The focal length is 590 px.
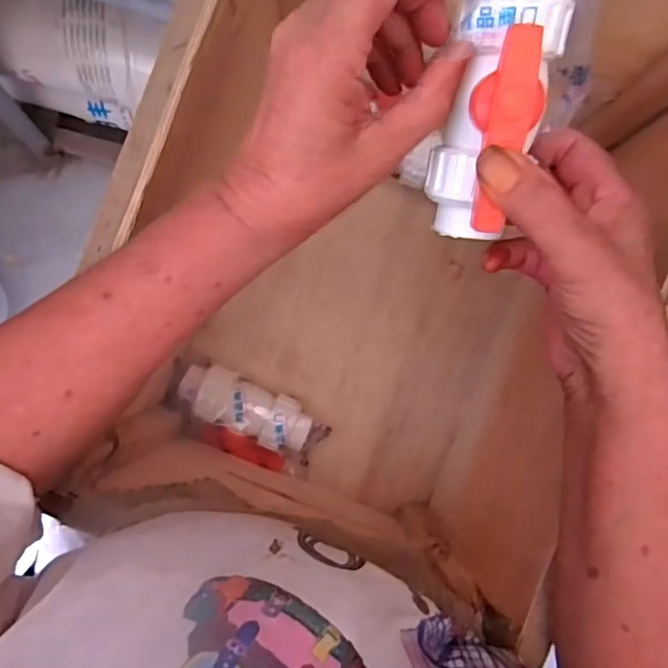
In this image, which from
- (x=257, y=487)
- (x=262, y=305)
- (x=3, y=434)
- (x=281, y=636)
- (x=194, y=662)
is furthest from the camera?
(x=262, y=305)

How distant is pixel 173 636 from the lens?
7.18 inches

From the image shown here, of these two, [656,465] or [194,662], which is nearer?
[194,662]

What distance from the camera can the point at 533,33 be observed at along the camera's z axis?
0.794 feet

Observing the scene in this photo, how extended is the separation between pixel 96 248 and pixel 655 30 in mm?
350

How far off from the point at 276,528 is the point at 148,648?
0.314ft

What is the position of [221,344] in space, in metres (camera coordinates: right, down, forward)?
(-0.110, 0.012, 0.554)

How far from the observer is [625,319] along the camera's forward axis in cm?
25.4

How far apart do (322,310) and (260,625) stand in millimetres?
387

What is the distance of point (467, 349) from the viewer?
1.875 ft

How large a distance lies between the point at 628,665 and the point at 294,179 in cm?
26.1

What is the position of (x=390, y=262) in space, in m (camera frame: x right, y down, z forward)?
(0.051, -0.065, 0.573)

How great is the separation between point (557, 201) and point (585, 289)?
3.9 centimetres

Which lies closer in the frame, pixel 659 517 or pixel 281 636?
pixel 281 636

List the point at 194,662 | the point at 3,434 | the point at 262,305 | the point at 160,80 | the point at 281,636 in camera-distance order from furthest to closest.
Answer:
the point at 262,305 > the point at 160,80 > the point at 3,434 > the point at 281,636 > the point at 194,662

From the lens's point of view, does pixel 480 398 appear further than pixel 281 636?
Yes

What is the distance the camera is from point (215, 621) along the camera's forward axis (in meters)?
0.195

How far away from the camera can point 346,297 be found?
1.869 feet

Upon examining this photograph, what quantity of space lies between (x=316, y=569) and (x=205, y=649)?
0.070m

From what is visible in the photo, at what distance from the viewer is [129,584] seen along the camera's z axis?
0.671 ft

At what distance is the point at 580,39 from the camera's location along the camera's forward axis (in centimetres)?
28.1

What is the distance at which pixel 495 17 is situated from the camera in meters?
0.252

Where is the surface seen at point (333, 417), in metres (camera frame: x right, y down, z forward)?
(-0.003, 0.083, 0.564)
